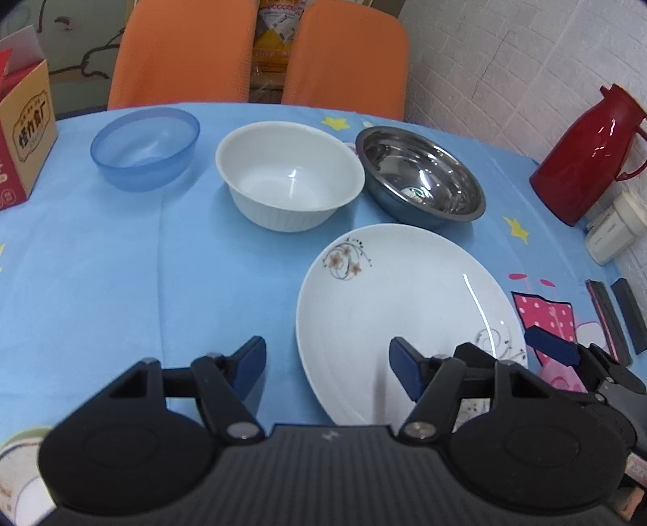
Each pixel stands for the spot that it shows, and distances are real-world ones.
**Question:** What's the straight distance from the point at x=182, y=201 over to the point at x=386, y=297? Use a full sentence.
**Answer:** Going straight from the point at x=182, y=201 to the point at x=386, y=297 covers 18 centimeters.

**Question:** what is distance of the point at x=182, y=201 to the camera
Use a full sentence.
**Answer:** The point at x=182, y=201 appears at a camera distance of 22 centimeters.

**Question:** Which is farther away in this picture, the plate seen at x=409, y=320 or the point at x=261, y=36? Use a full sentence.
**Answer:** Of the plate seen at x=409, y=320 and the point at x=261, y=36, the more distant from the viewpoint is the point at x=261, y=36.

